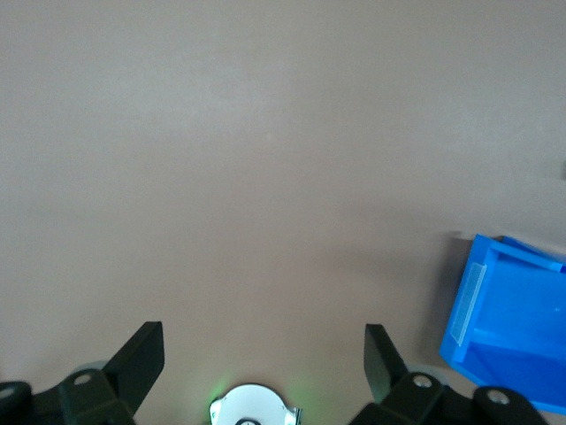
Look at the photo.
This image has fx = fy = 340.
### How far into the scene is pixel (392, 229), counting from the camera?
0.645 meters

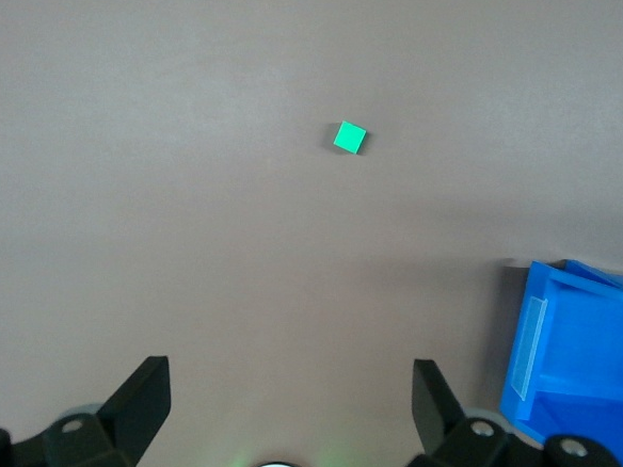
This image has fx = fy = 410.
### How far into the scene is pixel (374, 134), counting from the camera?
0.603 meters

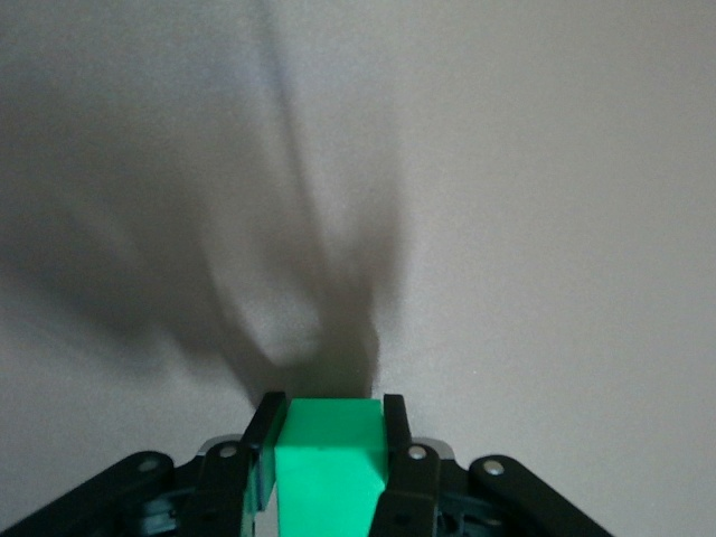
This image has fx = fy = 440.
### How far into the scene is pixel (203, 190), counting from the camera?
0.135 meters

